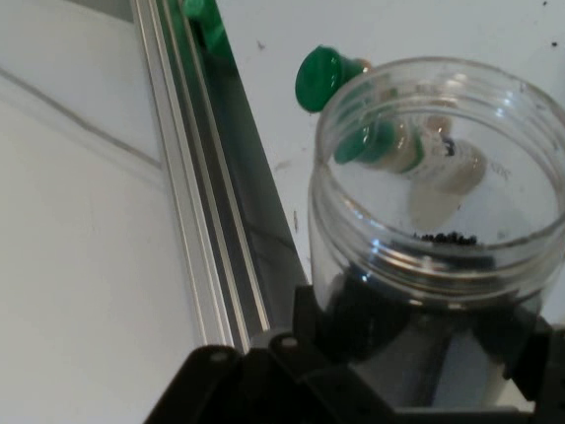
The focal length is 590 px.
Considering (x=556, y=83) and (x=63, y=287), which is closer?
(x=556, y=83)

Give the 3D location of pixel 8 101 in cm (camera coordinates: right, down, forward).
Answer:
(-30.3, -12.3, 67.2)

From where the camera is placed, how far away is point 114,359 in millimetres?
570

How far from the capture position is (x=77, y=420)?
51.9cm

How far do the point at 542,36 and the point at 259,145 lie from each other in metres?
0.575

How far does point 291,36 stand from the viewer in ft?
1.744

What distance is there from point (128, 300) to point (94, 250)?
0.211 feet

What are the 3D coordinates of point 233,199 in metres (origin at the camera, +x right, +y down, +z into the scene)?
(-0.055, -0.014, 0.664)

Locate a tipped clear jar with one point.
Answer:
[440,211]

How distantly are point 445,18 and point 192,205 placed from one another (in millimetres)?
345

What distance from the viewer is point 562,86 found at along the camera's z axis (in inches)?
12.80

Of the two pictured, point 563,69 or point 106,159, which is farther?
point 106,159

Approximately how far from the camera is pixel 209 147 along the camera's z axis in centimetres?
69.4

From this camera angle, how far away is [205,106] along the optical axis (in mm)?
741

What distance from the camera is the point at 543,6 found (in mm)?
340

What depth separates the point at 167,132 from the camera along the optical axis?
2.378ft

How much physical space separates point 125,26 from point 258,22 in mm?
369

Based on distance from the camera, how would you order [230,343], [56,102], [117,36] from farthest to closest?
[117,36], [56,102], [230,343]
